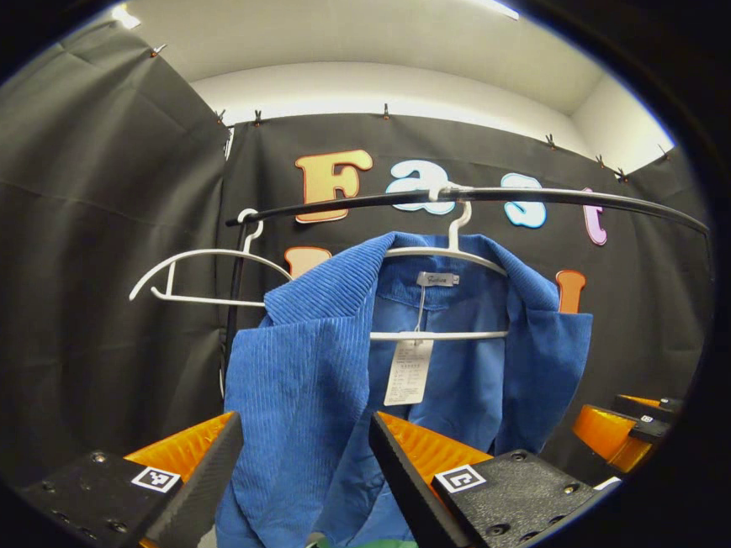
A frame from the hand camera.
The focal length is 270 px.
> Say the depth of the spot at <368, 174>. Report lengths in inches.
The camera is 34.4 in from the spot at <368, 174>.
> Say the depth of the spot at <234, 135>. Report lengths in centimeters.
About 98.9 cm from the camera.
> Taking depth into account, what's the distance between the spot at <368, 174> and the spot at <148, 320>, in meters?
About 0.869 m.
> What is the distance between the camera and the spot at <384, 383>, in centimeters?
Its depth is about 26.2 cm.
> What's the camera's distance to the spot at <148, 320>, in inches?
21.3 in from the camera.
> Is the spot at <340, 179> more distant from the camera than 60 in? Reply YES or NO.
NO
